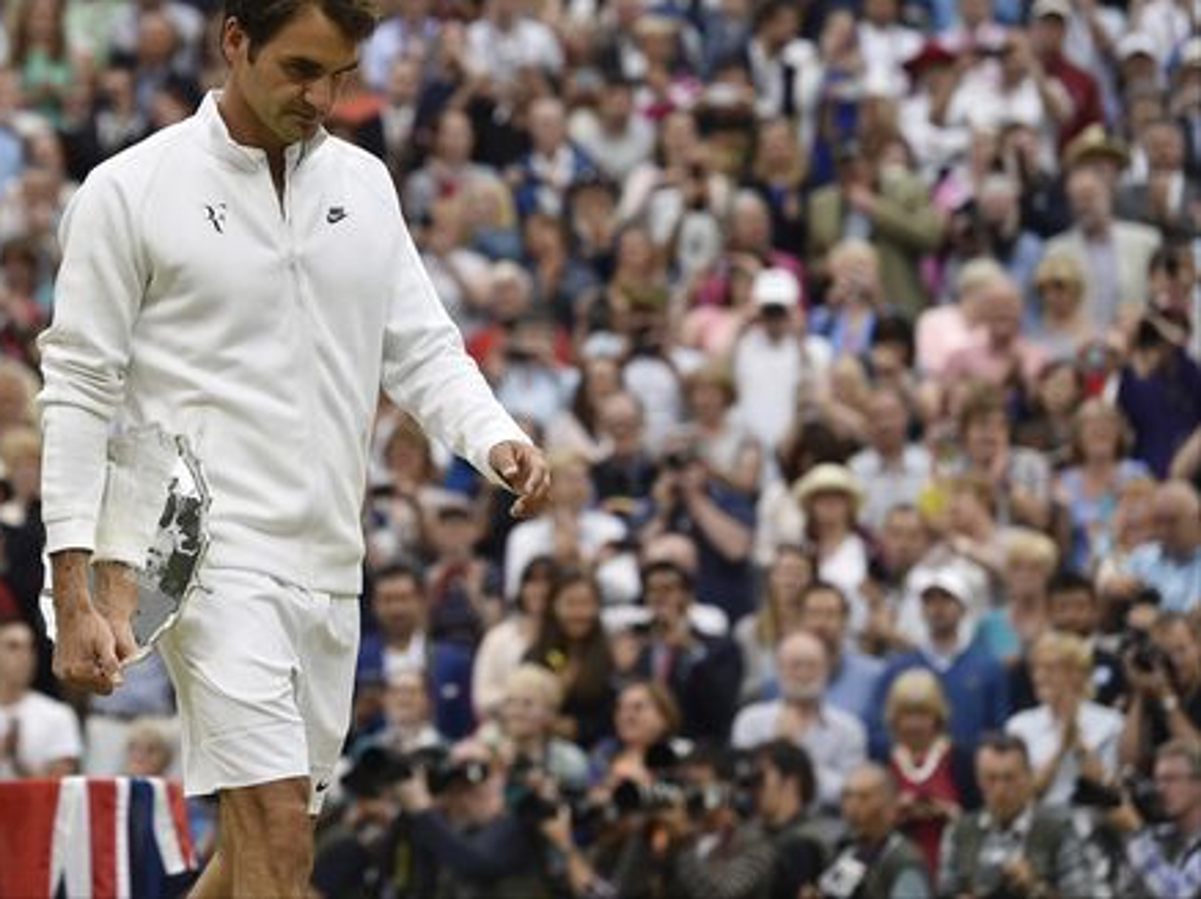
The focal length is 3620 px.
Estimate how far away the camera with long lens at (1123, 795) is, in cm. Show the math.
Opposite edges: (1072, 797), (1162, 808)
Physical size ≈ 31.5 cm
Size in pixels = √((1162 - 1072)² + (808 - 797)²) = 91 px
Depth = focal length × physical size / size in pixels = 3620 × 31.5 / 91 = 1253.1 cm
